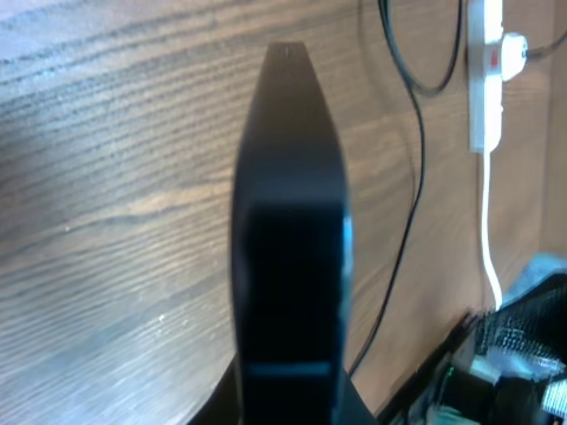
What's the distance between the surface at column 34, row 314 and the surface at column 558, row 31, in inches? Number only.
38.6
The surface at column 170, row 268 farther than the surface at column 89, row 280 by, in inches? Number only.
1.4
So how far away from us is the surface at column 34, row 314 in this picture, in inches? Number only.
8.4
